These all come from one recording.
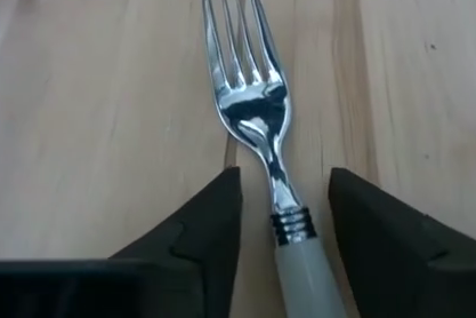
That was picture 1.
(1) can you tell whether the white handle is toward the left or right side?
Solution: Right.
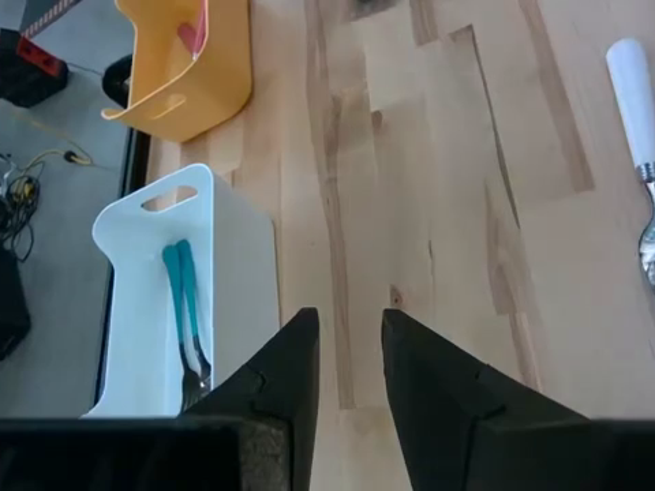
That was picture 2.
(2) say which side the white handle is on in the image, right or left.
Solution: Right.
